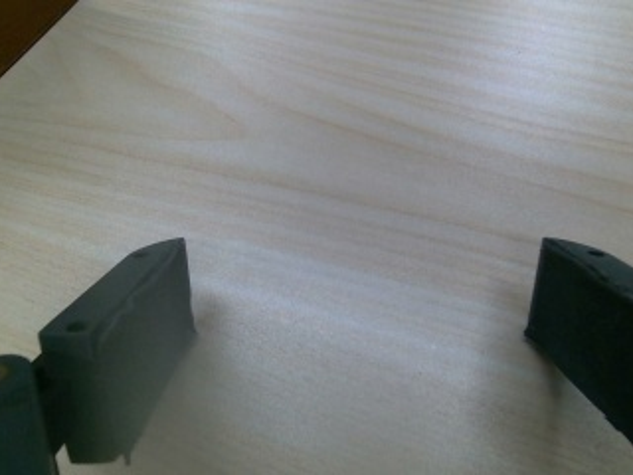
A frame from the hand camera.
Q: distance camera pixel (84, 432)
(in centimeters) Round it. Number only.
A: 6
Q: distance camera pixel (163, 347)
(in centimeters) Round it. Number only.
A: 8
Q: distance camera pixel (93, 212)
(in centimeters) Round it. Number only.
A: 12
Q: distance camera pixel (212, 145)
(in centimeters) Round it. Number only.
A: 13
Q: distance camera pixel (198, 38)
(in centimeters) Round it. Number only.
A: 15
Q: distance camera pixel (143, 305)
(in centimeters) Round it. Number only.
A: 7
